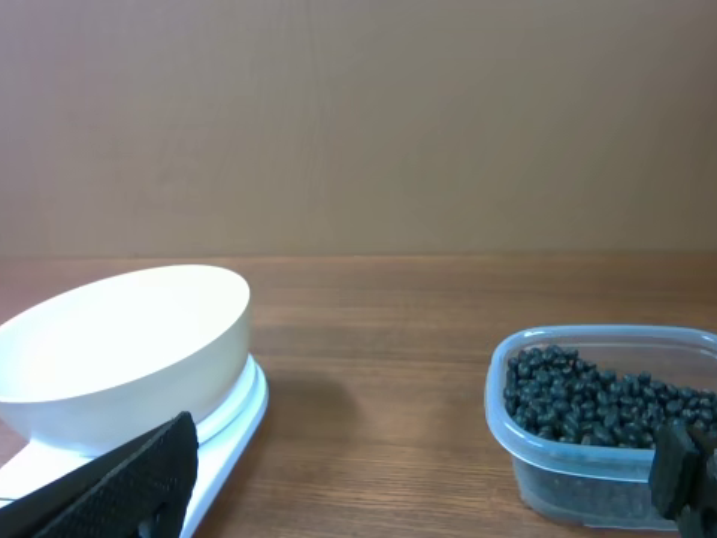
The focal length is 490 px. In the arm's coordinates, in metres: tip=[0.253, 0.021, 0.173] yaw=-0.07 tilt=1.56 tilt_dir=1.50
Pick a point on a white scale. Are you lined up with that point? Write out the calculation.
White scale: at (41, 464)
Where the gripper would land if lowered vertically: below the picture
Error right in the picture ≈ -0.272 m
Error up in the picture ≈ 0.160 m
Picture right, in the arm's axes = (cos(yaw), sin(yaw)) = (cos(-0.07), sin(-0.07)) = (0.998, -0.070)
Picture up, in the arm's axes = (-sin(yaw), cos(yaw)) = (0.070, 0.998)
Move = error right * picture right + error up * picture up = -0.272 * (0.998, -0.070) + 0.160 * (0.070, 0.998) = (-0.260, 0.179) m
Goal = tip + move = (0.253, 0.021) + (-0.260, 0.179) = (-0.007, 0.200) m
Distance to move = sqrt((-0.260)^2 + 0.179^2) = 0.316 m
Lined up (within 0.02 m)? 0.316 >= 0.02, so no
